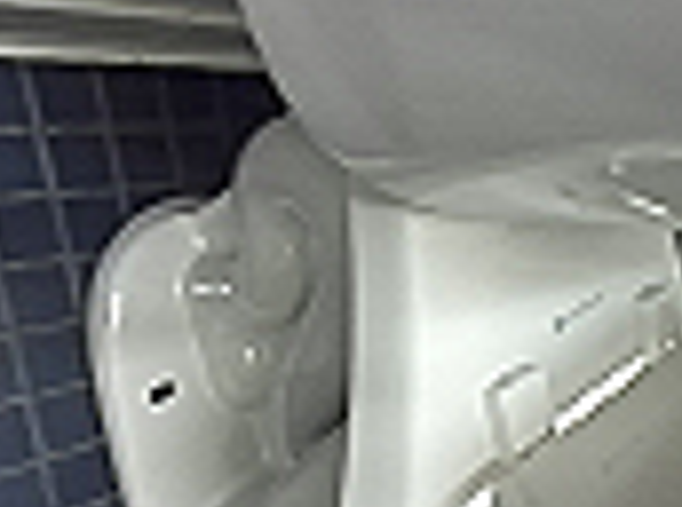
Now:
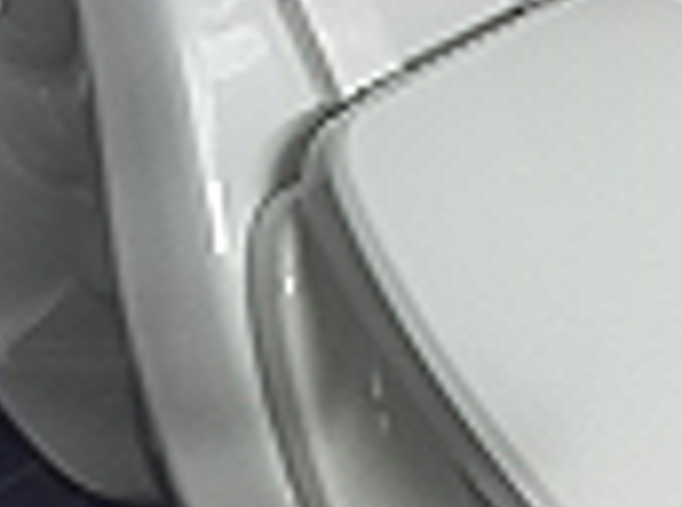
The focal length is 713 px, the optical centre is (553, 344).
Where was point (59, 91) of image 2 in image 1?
[262, 348]
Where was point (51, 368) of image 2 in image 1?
out of view
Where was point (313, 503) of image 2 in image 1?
out of view
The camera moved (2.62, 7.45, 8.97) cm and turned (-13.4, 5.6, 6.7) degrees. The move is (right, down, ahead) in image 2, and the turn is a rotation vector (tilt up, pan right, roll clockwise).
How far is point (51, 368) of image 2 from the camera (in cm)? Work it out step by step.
Match in image 1: out of view, so can't triangulate
Estimated depth ≈ 51.8 cm
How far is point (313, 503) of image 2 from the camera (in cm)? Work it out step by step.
Match in image 1: out of view, so can't triangulate
Estimated depth ≈ 27.6 cm
